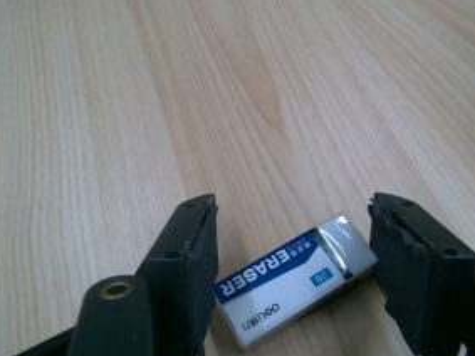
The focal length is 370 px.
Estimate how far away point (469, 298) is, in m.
0.062
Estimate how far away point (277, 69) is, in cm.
15.1
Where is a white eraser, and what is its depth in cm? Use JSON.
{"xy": [291, 276], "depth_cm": 9.6}
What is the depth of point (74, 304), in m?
0.103
